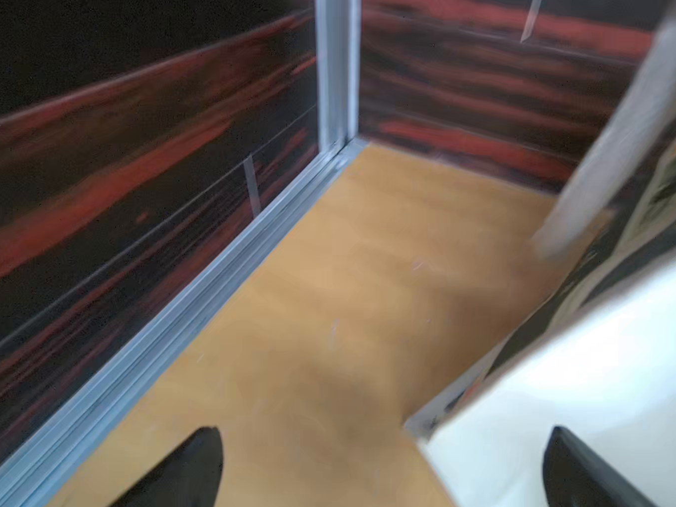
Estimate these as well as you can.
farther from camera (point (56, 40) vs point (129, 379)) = Point (129, 379)
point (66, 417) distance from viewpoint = 29.0 cm
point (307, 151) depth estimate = 50.1 cm
